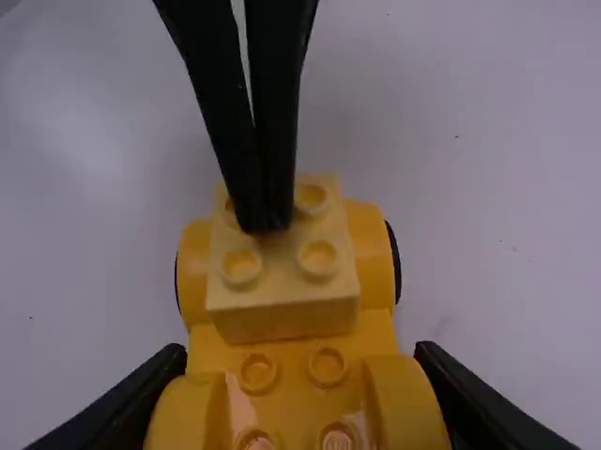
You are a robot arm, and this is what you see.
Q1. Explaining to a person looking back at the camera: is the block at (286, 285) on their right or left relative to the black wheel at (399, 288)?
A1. right

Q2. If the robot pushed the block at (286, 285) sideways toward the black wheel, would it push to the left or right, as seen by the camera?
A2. right

